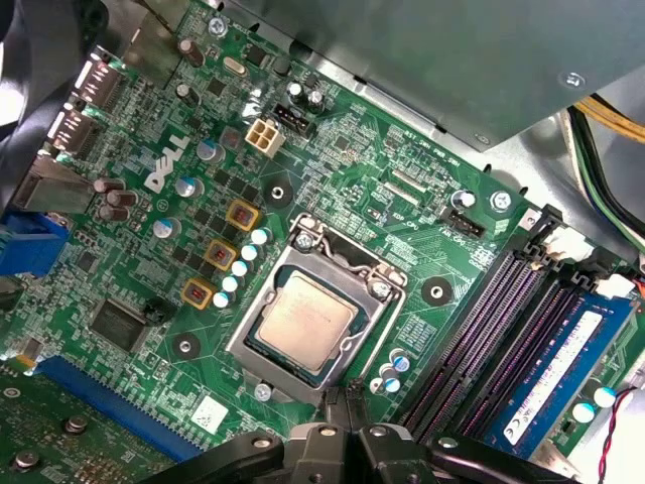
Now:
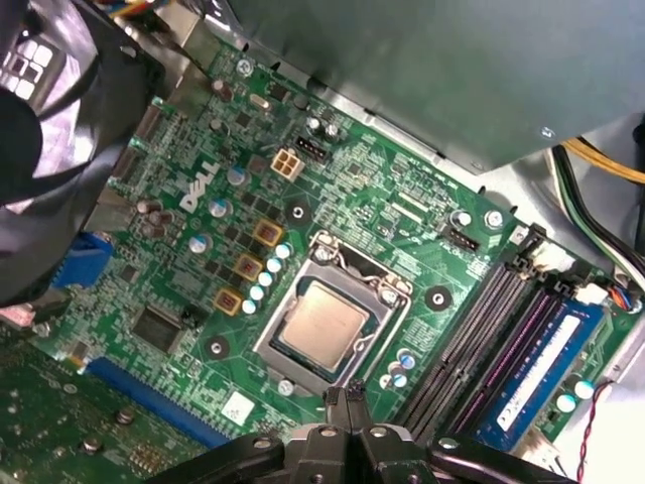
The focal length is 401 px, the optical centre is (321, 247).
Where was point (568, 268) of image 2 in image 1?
[588, 256]
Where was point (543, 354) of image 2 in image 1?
[558, 356]
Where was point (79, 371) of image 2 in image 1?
[27, 372]
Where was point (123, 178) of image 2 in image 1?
[79, 154]
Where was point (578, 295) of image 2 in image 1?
[599, 288]
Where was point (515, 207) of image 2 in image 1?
[525, 188]
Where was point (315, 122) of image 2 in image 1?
[297, 88]
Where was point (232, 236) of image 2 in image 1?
[203, 220]
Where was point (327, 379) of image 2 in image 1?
[309, 383]
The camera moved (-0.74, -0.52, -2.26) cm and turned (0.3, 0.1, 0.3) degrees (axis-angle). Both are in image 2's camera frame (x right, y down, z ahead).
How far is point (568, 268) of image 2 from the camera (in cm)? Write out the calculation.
Same point in image 1: (588, 256)
Lens distortion: small
Corrected for the turn = (588, 256) rotated by (-0.3, -0.1, -0.3) degrees = (587, 257)
Shift in x = 587 − 568 = 19 px
Pixels from centre = 587 − 321 = 266 px
Depth = (focal length × move right − pixels from centre × move ahead) / shift = (401 × (-0.74) − 266 × (-2.26)) / 19 = (-296.74 − (-601.16)) / 19 = 304.42 / 19 = 16.0 cm
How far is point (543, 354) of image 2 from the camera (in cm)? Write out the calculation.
Same point in image 1: (558, 356)
Lens distortion: small
Corrected for the turn = (558, 356) rotated by (-0.3, -0.1, -0.3) degrees = (558, 357)
Shift in x = 558 − 543 = 15 px
Pixels from centre = 558 − 321 = 237 px
Depth = (focal length × move right − pixels from centre × move ahead) / shift = (401 × (-0.74) − 237 × (-2.26)) / 15 = (-296.74 − (-535.62)) / 15 = 238.88 / 15 = 15.9 cm
